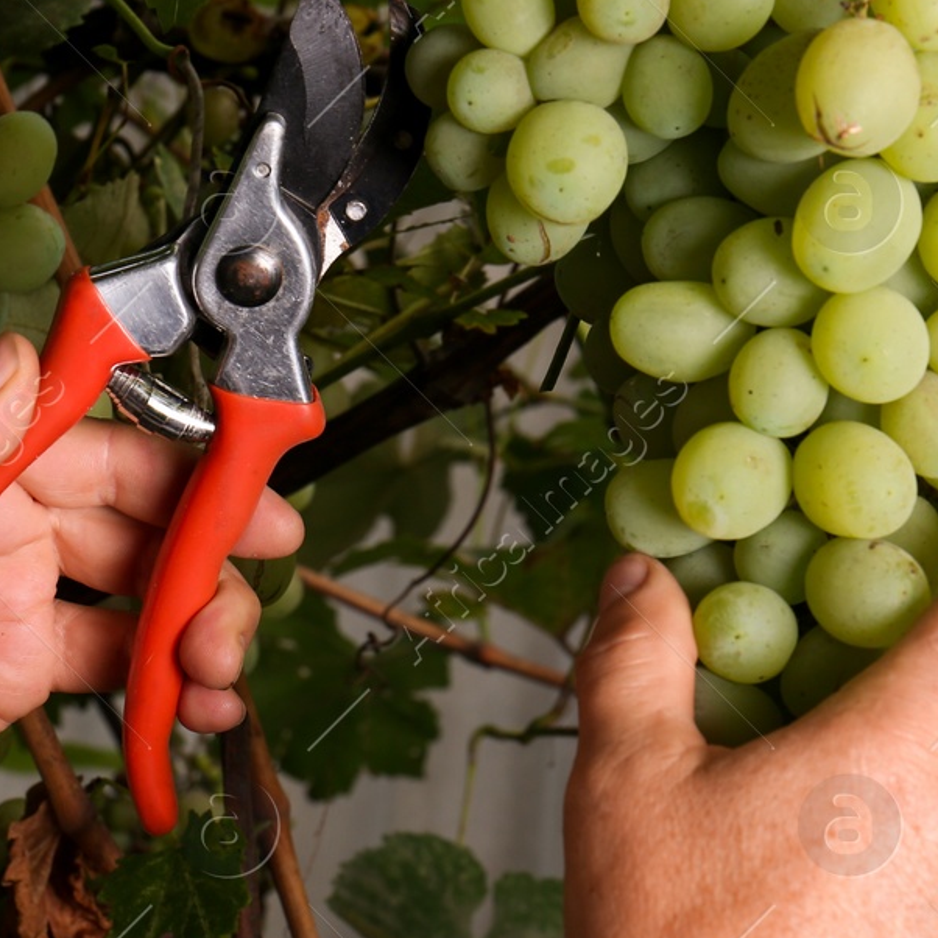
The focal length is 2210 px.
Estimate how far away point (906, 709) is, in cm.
42.7
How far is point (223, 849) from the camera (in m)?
0.655
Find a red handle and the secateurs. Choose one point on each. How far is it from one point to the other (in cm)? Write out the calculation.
Red handle: at (198, 580), depth: about 55.4 cm
Secateurs: at (251, 320), depth: about 50.8 cm
Offset in the image plane: about 6.4 cm
Depth offset = 55.4 - 50.8 = 4.6 cm
Distance = sqrt(offset in the image plane^2 + depth offset^2) = sqrt(6.4^2 + 4.6^2) = 7.9 cm
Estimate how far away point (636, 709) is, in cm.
45.9
